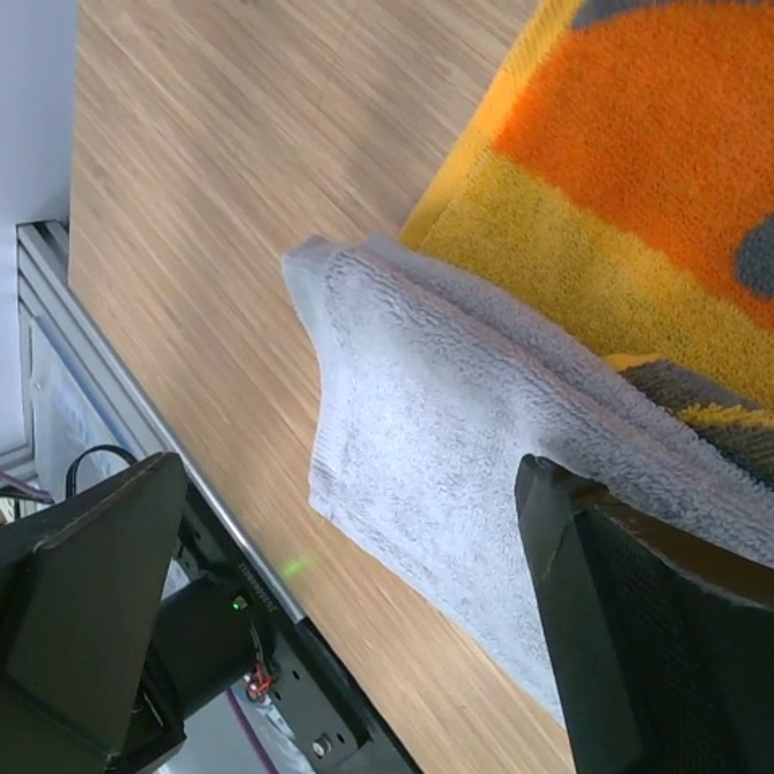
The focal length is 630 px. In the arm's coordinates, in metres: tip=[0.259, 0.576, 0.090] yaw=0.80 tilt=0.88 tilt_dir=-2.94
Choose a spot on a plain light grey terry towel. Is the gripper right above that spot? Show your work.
Plain light grey terry towel: at (447, 382)
Spot straight below the gripper: (447, 412)
Offset right in the picture ≈ 0.003 m
Offset up in the picture ≈ 0.011 m
Picture right, in the arm's axes = (cos(yaw), sin(yaw)) = (cos(0.80), sin(0.80)) = (0.697, 0.717)
Picture up, in the arm's axes = (-sin(yaw), cos(yaw)) = (-0.717, 0.697)
Move = offset right × picture right + offset up × picture up = 0.003 × (0.697, 0.717) + 0.011 × (-0.717, 0.697) = (-0.006, 0.010) m
New position = tip + move = (0.259, 0.576) + (-0.006, 0.010) = (0.253, 0.586) m
Length of the move = √((-0.006)² + 0.010²) = 0.012 m
Lined up (within 0.02 m)? 0.012 < 0.02, so yes
